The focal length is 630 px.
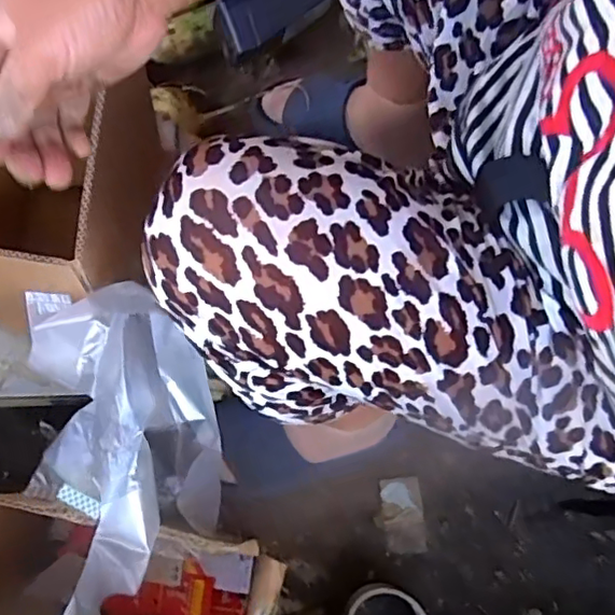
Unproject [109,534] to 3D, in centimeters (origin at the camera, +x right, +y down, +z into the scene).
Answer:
(-15.8, 18.2, 46.6)

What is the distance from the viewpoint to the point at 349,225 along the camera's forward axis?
1.164 ft

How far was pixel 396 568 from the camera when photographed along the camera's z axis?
709 millimetres

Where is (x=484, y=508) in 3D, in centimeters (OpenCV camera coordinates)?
(19.6, 23.5, 74.7)

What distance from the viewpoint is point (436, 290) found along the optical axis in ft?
1.22

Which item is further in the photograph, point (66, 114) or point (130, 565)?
point (130, 565)

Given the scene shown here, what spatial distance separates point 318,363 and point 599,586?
1.728ft

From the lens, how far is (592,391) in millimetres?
394

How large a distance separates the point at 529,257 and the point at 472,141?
92mm

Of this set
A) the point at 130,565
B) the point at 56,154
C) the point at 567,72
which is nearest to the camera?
the point at 567,72

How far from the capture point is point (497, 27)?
513 millimetres

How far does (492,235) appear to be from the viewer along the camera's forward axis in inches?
16.27

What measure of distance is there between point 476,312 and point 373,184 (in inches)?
3.68

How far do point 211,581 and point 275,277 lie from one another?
1.518ft

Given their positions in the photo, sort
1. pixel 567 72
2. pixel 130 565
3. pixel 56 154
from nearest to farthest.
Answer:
pixel 567 72, pixel 56 154, pixel 130 565

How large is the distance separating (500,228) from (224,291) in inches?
6.99

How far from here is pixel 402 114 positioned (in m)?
0.75

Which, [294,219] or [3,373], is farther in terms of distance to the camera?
[3,373]

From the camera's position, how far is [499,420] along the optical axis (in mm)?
413

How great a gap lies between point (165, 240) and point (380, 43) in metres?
0.38

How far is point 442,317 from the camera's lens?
37.4 centimetres

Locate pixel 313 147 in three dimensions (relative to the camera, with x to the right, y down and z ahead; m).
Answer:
(0.000, -0.091, 0.384)

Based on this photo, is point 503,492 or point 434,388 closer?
point 434,388
